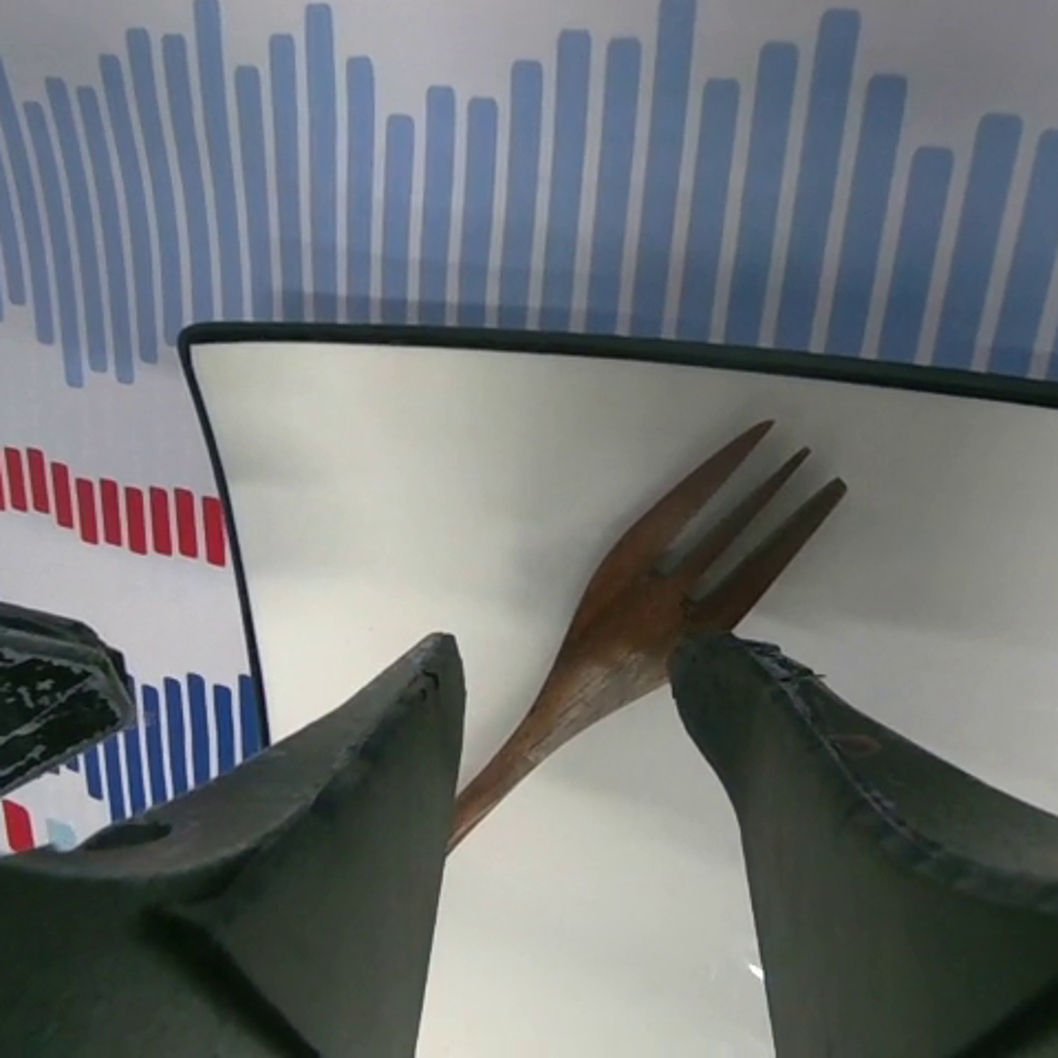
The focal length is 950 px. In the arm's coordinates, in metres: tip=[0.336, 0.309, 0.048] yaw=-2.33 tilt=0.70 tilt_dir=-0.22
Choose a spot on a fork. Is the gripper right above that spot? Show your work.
Fork: at (644, 607)
Going straight down, the gripper lands at: (618, 606)
Offset right in the picture ≈ 0.005 m
Offset up in the picture ≈ 0.001 m
Picture right, in the arm's axes = (cos(yaw), sin(yaw)) = (cos(-2.33), sin(-2.33)) = (-0.688, -0.725)
Picture up, in the arm's axes = (-sin(yaw), cos(yaw)) = (0.725, -0.688)
Move = offset right × picture right + offset up × picture up = 0.005 × (-0.688, -0.725) + 0.001 × (0.725, -0.688) = (-0.003, -0.004) m
New position = tip + move = (0.336, 0.309) + (-0.003, -0.004) = (0.333, 0.305) m
Distance to move = √((-0.003)² + (-0.004)²) = 0.005 m
Lined up (within 0.02 m)? 0.005 < 0.02, so yes
